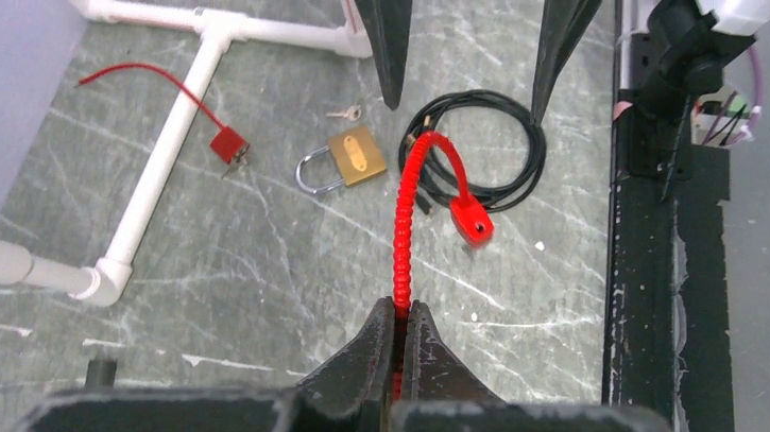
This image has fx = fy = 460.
What is the distance between the silver key at x=353, y=111 and the brass padlock at x=353, y=148, measured point to point? Roughly is fine. Tell me briefly.
Estimated: 6 centimeters.
How long is the brass padlock, measured along its longest visible side? Roughly is fine. Answer in a sentence.
My estimate is 10 centimeters.
Need depth of the brass padlock from the camera. Roughly is fine. Tell me briefly.
Estimated at 53 centimeters.
